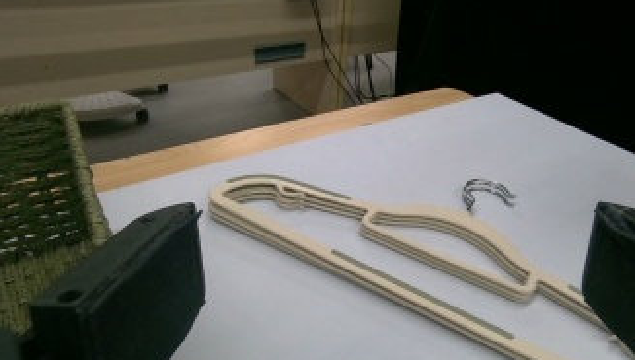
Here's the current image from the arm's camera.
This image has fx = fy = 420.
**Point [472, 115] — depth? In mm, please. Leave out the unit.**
621

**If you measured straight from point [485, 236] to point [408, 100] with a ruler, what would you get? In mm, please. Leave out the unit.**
389

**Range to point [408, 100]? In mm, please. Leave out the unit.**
716

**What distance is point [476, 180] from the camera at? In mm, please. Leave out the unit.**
470

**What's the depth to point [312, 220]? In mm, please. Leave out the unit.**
401

